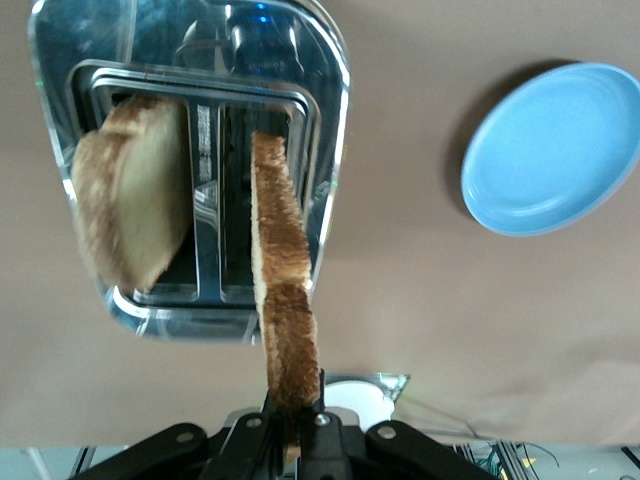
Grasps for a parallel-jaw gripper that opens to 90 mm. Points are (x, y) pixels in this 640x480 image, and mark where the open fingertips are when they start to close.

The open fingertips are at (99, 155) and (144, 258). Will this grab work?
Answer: No

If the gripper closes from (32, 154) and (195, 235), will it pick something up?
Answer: Yes

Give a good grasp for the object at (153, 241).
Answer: [[58, 210], [187, 213]]

